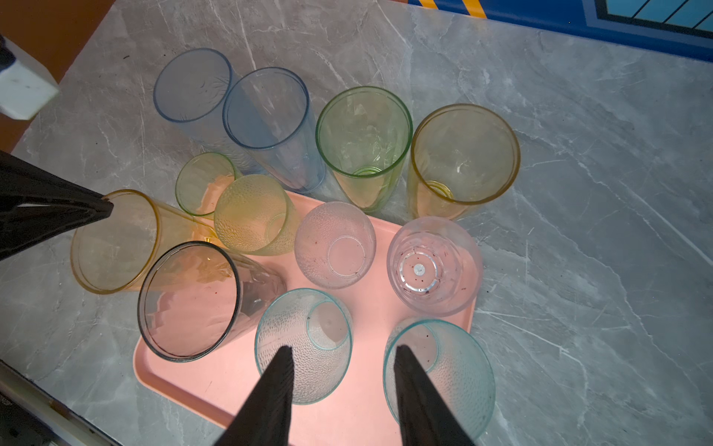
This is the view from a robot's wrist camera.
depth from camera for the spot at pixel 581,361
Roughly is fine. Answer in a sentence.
The spot at pixel 581,361 has a depth from the camera of 274 mm.

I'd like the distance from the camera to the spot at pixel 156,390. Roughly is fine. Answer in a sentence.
The picture puts the spot at pixel 156,390 at a depth of 301 mm.

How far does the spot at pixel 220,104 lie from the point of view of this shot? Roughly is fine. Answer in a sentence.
Along the camera's viewing axis, the spot at pixel 220,104 is 237 mm out.

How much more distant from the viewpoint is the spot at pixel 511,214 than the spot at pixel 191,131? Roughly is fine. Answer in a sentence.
The spot at pixel 511,214 is farther from the camera than the spot at pixel 191,131 by 70 mm.

